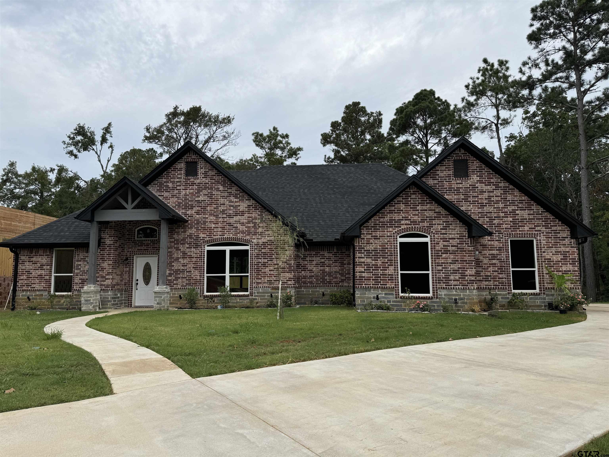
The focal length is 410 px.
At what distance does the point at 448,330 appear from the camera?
1052 cm

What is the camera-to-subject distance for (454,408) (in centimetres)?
461

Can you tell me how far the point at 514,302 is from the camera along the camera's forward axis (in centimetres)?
1532

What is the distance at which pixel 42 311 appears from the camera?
16.5 meters

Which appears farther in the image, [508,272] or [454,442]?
[508,272]

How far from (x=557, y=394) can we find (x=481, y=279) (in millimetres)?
11202

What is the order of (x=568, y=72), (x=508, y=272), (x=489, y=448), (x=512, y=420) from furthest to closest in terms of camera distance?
(x=568, y=72)
(x=508, y=272)
(x=512, y=420)
(x=489, y=448)

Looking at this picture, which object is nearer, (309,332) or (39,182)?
(309,332)

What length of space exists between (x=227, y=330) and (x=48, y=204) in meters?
44.4

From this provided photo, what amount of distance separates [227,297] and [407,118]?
30.0 m

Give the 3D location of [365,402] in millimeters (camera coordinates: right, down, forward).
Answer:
(714, 2035, 4820)

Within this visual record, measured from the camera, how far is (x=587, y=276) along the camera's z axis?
1081 inches

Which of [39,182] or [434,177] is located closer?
[434,177]

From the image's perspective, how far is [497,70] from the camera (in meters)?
34.8

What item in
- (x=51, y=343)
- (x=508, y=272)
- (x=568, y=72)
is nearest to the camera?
(x=51, y=343)

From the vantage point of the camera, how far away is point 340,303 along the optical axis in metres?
17.2

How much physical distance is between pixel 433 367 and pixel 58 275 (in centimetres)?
1679

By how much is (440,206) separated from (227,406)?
12118mm

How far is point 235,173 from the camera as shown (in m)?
24.4

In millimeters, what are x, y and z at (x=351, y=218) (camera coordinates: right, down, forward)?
(2183, -462, 19000)

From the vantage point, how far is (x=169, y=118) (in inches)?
1608

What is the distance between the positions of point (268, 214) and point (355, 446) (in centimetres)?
1399

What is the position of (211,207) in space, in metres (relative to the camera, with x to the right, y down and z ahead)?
(-3.92, -0.88, 17.36)
